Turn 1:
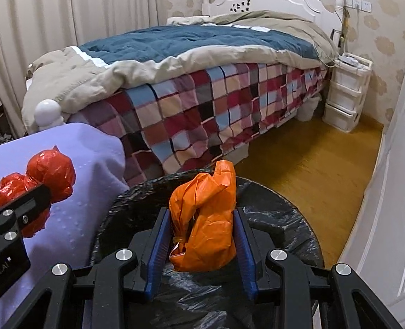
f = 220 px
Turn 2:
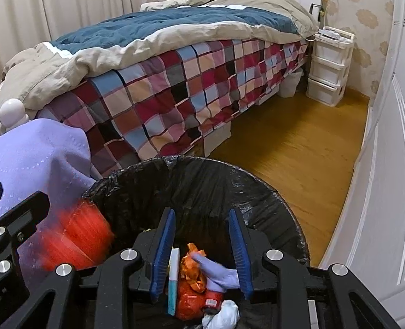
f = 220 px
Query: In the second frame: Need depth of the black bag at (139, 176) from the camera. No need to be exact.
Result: 0.29 m
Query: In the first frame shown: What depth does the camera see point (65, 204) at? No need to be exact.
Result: 0.20 m
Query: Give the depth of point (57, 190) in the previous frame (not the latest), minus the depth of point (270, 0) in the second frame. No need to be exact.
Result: -1.04 m
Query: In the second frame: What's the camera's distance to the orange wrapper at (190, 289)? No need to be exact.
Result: 0.26 m
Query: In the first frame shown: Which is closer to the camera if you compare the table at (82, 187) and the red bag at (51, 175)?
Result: The red bag
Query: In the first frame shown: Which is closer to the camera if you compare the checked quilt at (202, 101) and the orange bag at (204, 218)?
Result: The orange bag
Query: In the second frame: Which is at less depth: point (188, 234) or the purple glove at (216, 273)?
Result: The purple glove at (216, 273)
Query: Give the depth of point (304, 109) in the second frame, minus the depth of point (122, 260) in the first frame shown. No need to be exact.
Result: 1.34 m
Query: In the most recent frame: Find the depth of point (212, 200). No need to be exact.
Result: 0.28 m
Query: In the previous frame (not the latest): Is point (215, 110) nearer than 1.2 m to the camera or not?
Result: Yes
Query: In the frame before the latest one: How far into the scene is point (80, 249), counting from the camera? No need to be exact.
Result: 0.20 m
